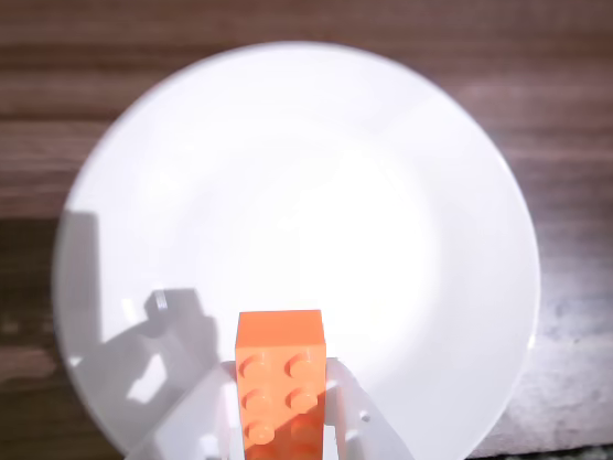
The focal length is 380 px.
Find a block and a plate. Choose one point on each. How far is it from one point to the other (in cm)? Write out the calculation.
Block: pixel (298, 356), depth ≈ 8.7 cm
Plate: pixel (283, 177), depth ≈ 17.6 cm
Offset in the image plane ≈ 5.5 cm
Depth offset = 17.6 - 8.7 = 8.9 cm
Straight-line distance = √(offset in the image plane² + depth offset²) = √(5.5² + 8.9²) = 10.5 cm
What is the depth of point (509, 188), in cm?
15.9
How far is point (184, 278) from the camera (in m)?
0.158
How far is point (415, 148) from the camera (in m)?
0.173
